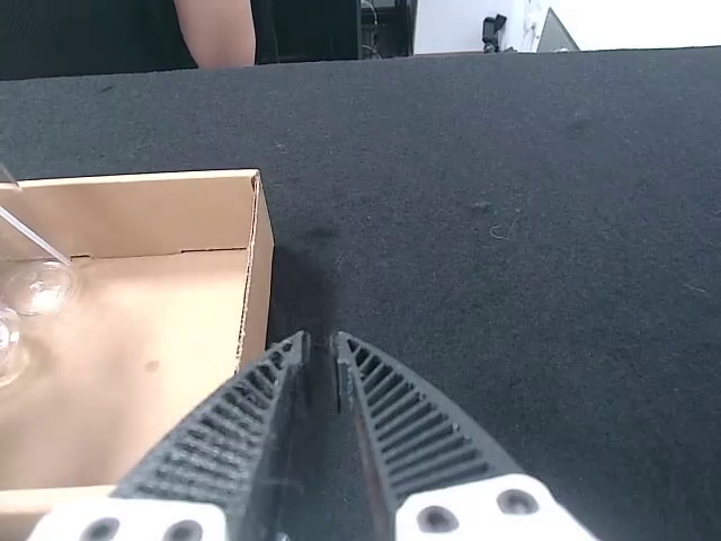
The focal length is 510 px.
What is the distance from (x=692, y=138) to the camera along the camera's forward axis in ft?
0.962

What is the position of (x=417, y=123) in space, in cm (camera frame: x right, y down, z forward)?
(4.1, -8.9, 31.9)

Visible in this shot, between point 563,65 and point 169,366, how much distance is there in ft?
1.011

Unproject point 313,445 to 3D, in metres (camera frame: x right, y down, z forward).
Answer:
(-0.015, 0.071, 0.203)

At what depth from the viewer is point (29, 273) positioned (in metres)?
0.261

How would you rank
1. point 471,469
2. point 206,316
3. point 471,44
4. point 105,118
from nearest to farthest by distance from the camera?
point 471,469 < point 206,316 < point 105,118 < point 471,44

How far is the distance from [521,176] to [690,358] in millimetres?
123

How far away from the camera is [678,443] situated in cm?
19.4

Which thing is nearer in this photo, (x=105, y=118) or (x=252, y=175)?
(x=252, y=175)

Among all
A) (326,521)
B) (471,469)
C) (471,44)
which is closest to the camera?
(471,469)

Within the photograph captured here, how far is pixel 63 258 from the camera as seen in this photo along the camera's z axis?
259 millimetres

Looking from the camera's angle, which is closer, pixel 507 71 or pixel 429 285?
pixel 429 285

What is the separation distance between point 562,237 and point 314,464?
0.533 feet

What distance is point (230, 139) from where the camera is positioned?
12.71 inches

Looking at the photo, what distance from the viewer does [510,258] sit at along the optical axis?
25.2cm

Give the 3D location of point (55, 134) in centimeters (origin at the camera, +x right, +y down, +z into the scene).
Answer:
(-19.5, -8.7, 33.8)

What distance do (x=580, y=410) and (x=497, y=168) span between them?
14.2 centimetres

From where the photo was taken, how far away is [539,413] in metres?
0.205

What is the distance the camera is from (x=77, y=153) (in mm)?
324

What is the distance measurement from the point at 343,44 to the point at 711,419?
2.803ft

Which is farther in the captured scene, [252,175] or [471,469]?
[252,175]

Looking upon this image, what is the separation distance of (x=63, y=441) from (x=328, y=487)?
112 mm

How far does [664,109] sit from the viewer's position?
310mm
